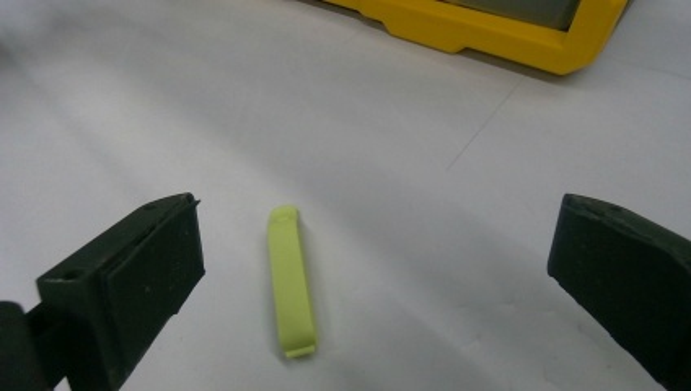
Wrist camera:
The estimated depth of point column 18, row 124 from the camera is 9.3 inches.
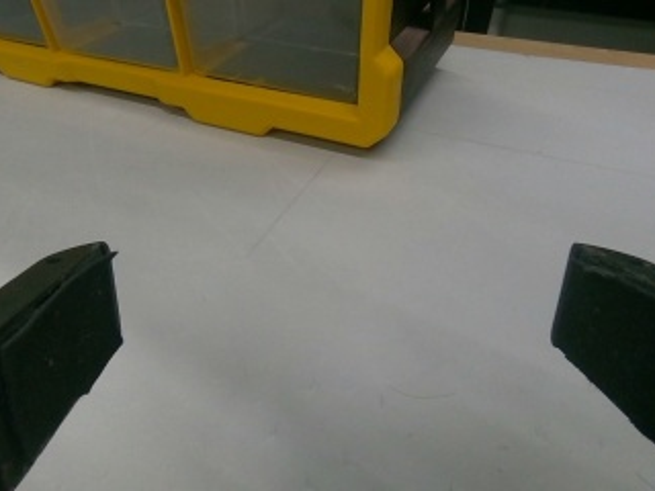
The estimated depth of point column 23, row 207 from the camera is 8.8 inches.
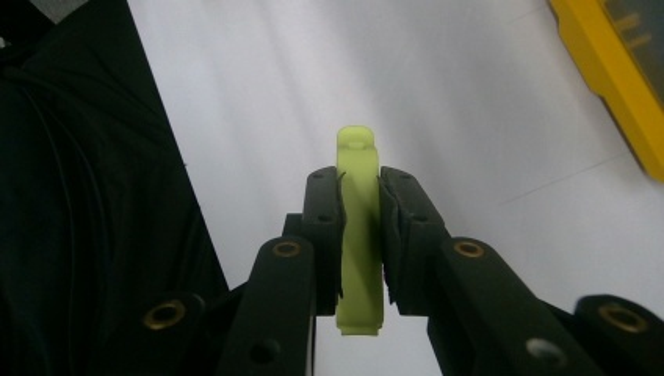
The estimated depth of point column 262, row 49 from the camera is 10.9 inches.
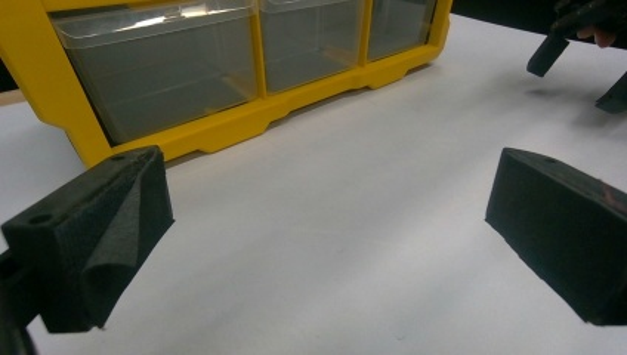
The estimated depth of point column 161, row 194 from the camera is 3.3 inches.
